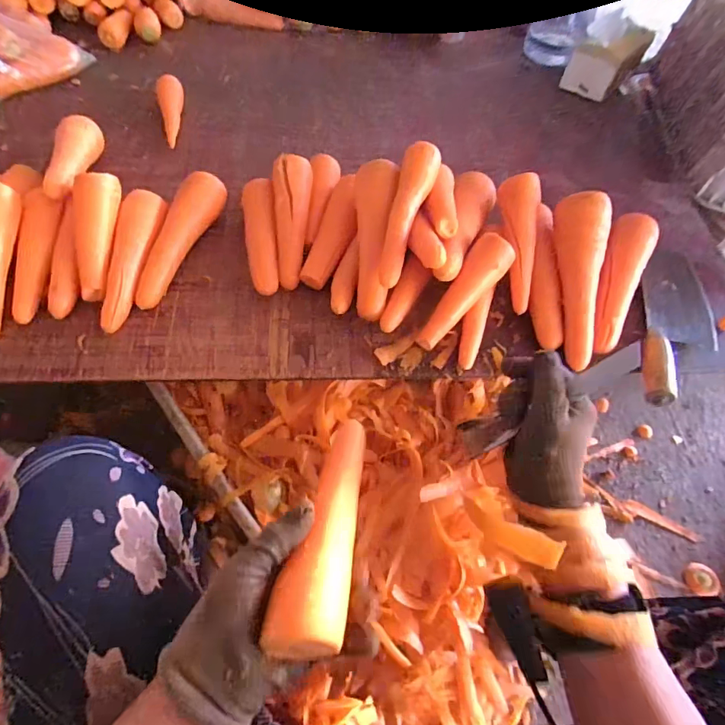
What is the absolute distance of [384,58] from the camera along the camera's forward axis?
0.846 metres

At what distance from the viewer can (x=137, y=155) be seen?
2.216ft

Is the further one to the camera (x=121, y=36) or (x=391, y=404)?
(x=121, y=36)

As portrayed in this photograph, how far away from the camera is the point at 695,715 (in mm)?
288

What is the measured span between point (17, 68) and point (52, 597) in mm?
825

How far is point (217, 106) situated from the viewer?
743mm

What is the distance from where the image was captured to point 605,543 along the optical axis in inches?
13.45

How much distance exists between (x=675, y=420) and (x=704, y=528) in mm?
203

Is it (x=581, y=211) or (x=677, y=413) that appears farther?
(x=677, y=413)

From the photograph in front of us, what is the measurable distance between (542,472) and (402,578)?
0.199 m

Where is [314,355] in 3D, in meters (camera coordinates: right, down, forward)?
(-0.056, -0.008, 0.522)

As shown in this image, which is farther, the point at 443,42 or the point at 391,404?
the point at 443,42

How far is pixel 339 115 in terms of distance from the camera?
75.3 cm

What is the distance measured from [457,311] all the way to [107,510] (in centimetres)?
38.9

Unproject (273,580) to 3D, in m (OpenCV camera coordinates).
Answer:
(-0.059, 0.145, 0.297)

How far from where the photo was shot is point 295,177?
0.575m

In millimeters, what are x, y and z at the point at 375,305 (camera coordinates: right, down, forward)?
(15, -67, 520)

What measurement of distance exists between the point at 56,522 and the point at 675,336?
2.169 ft

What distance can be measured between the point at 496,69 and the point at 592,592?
897 mm

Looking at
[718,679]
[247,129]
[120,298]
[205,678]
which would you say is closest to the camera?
[205,678]

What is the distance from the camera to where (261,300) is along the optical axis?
1.807ft

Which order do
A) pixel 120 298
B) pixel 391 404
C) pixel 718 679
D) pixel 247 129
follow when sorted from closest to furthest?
pixel 718 679, pixel 120 298, pixel 391 404, pixel 247 129

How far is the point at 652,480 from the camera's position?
82.6 centimetres
